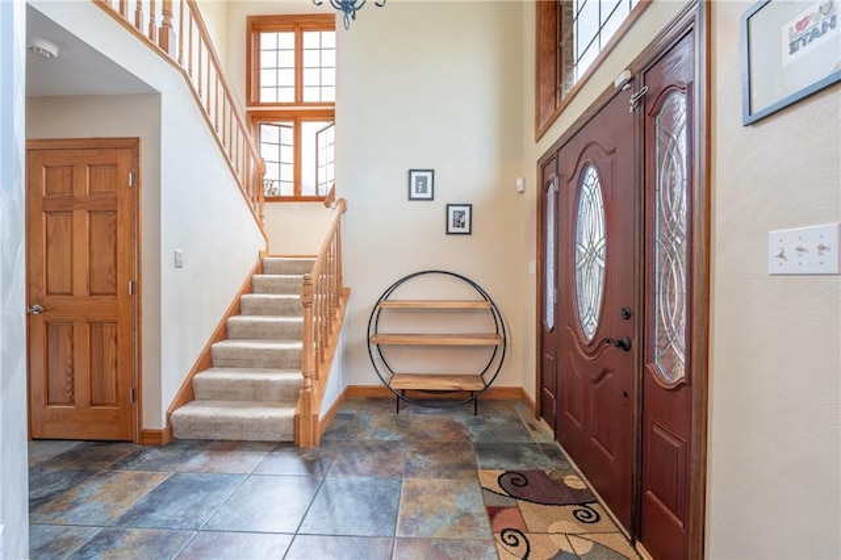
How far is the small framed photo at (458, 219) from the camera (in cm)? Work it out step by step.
Edge pixels: (458, 203), (458, 234)
Real span ≈ 29.7 cm
Span in the image = 234 - 203 = 31 px
Focal length ≈ 370 px
Depth = focal length · real span / span in the image = 370 · 29.7 / 31 = 354.5 cm
